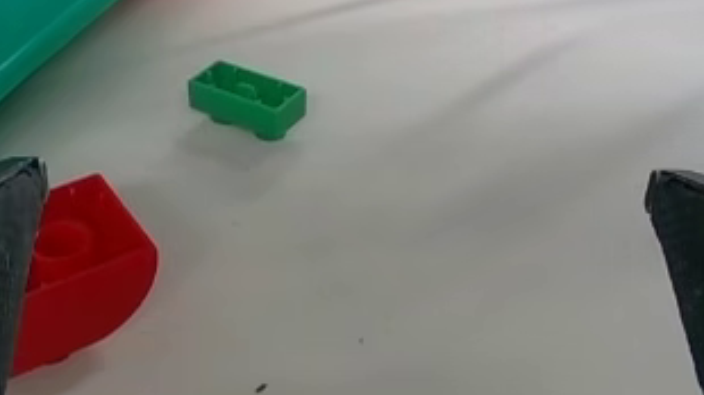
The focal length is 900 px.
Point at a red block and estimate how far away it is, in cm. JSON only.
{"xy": [91, 271], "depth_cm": 17.5}
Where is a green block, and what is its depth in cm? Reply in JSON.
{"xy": [237, 98], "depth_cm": 25.4}
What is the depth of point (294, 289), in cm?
20.4
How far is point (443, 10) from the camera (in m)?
0.320
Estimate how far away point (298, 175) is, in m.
0.240
